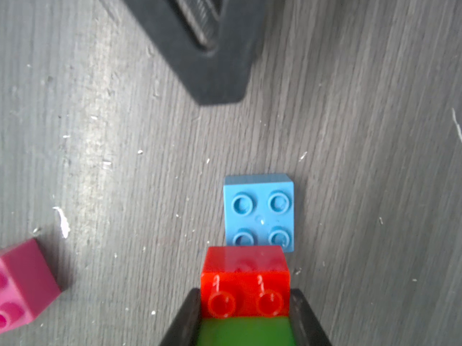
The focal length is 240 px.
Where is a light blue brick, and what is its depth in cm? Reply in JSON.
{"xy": [258, 210], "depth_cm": 10.8}
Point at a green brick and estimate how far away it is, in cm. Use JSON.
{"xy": [246, 345], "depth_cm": 7.4}
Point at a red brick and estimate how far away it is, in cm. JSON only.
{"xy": [245, 262], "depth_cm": 8.9}
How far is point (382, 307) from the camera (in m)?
0.14
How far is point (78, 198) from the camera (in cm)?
12.1
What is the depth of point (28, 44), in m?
0.11
